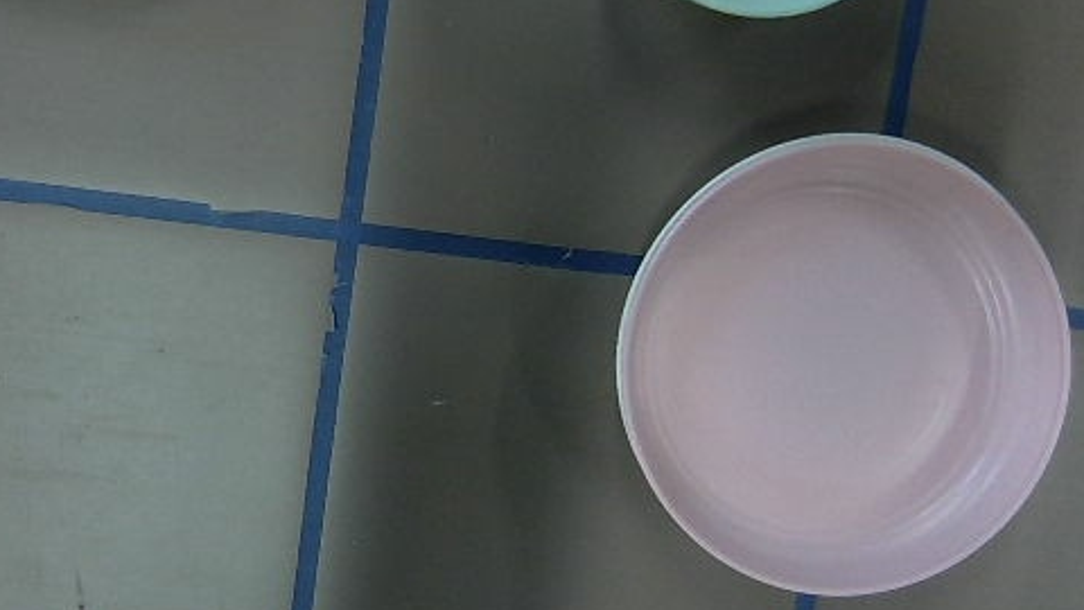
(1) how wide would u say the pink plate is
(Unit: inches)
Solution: 7.9 in
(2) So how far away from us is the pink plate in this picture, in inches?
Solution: 19.2 in
